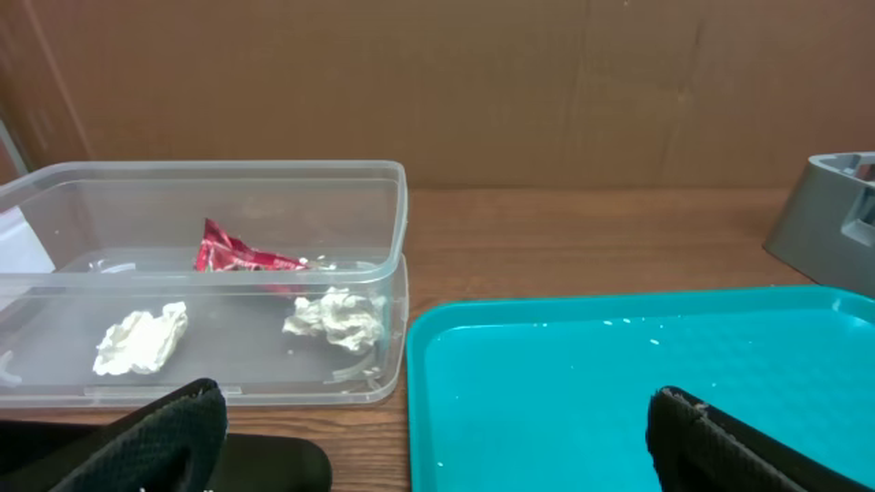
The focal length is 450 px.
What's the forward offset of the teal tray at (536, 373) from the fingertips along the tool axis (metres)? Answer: roughly 0.179 m
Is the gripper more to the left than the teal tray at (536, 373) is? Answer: yes
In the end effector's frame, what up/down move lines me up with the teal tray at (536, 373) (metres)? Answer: down: 0.151 m
